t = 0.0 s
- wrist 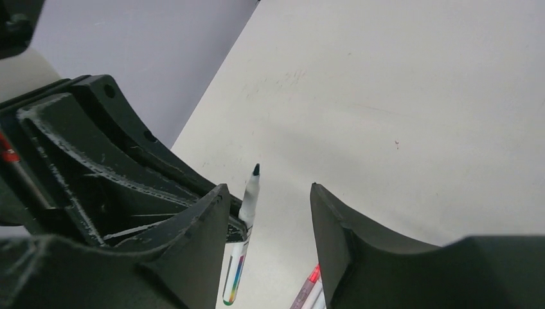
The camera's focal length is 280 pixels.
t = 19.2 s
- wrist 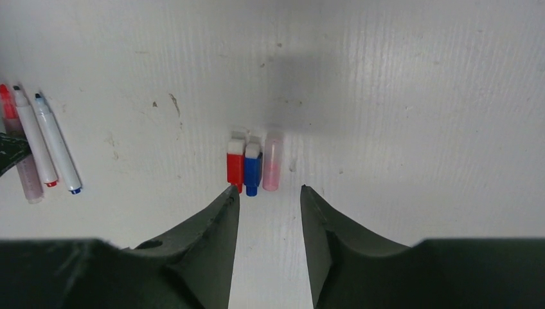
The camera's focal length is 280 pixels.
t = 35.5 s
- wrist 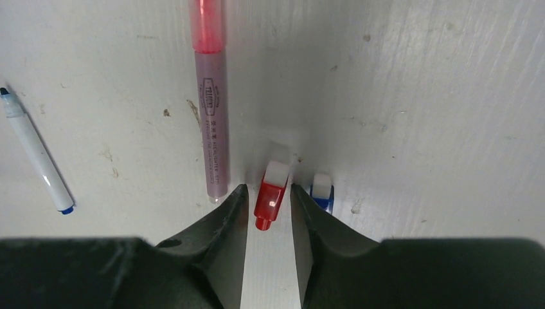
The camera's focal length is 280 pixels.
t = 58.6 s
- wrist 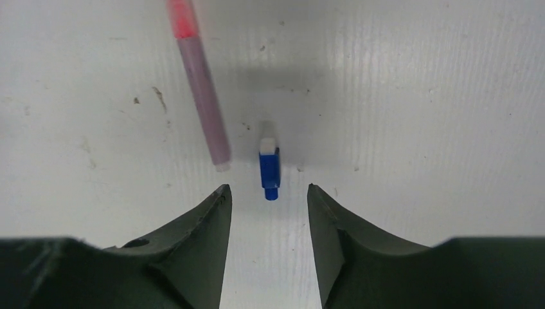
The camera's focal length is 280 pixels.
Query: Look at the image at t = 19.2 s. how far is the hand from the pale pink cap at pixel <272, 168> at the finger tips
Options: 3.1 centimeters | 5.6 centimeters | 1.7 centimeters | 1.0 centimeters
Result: 5.6 centimeters
